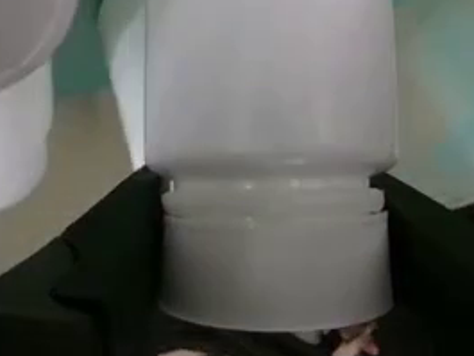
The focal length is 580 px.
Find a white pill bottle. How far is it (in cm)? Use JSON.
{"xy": [267, 40], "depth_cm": 8.4}
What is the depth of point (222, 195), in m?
0.084
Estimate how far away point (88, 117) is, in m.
0.199
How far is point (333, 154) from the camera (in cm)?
8.3
